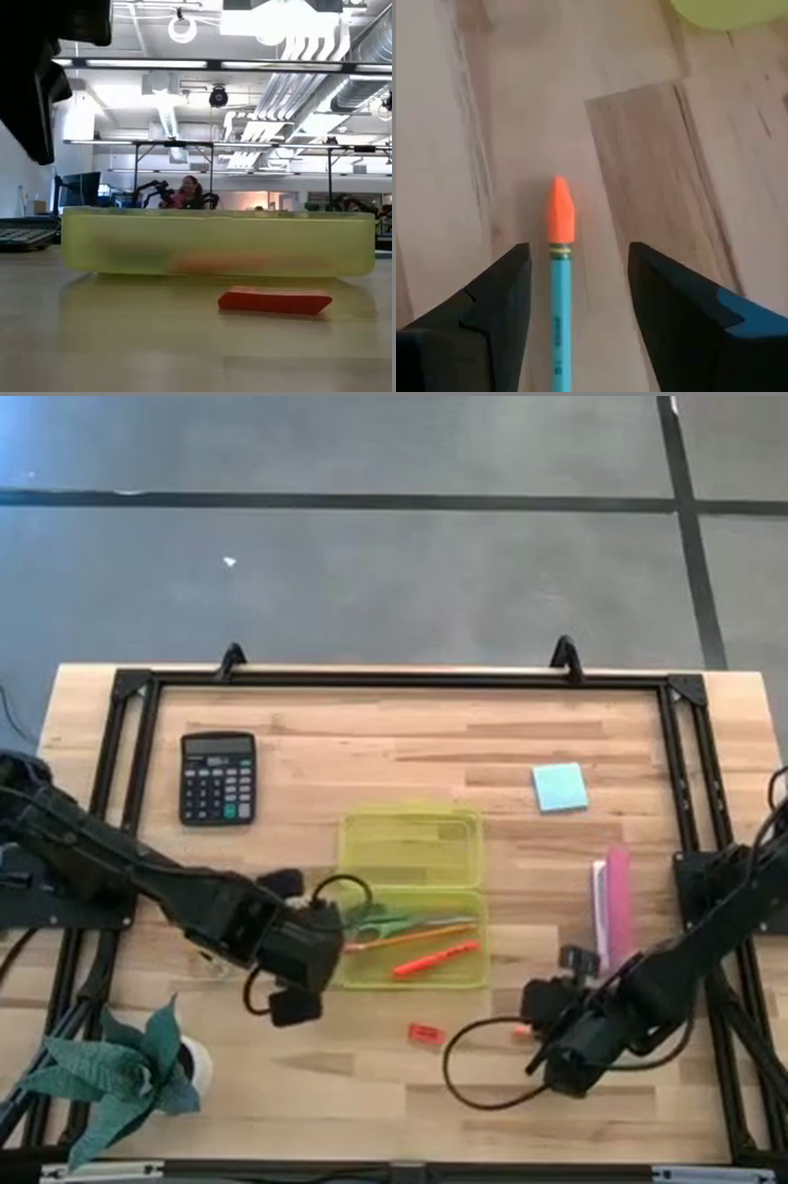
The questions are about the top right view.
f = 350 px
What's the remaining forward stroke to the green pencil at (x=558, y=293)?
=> approximately 0.015 m
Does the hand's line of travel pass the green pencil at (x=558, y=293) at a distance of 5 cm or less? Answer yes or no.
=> yes
